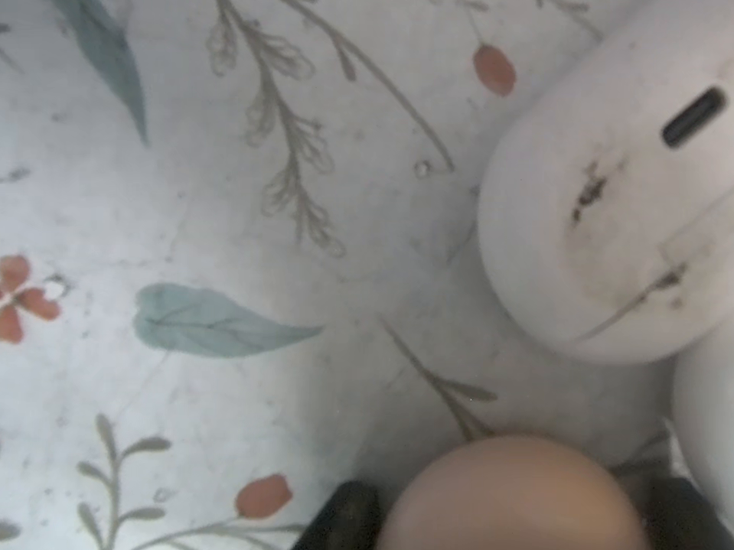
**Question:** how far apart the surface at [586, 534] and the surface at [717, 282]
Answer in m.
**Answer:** 0.040 m

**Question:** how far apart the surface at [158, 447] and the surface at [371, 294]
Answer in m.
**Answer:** 0.048 m

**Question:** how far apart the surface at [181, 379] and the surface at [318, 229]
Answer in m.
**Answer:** 0.036 m

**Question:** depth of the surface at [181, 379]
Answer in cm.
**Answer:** 10.6 cm

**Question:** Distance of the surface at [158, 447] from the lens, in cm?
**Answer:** 11.0 cm

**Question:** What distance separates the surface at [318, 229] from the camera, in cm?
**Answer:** 9.2 cm

